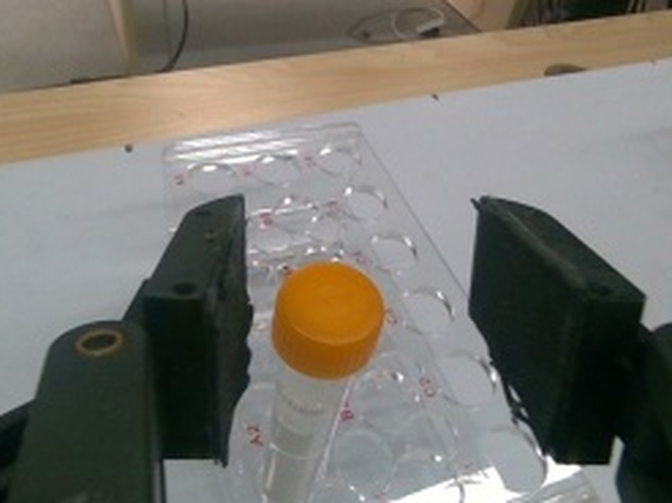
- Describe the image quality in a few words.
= Slightly blurry and low-resolution
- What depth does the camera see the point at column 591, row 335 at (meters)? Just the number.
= 0.077
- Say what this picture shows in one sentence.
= A clear tube with an orange screw cap stands in a transparent rack with round holes on a white surface, between the two dark jaws of an open gripper.
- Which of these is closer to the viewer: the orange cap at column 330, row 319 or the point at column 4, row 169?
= orange cap at column 330, row 319
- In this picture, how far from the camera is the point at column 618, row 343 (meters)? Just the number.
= 0.077
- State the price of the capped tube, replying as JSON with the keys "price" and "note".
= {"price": null, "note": "The price can't be told from the photo."}
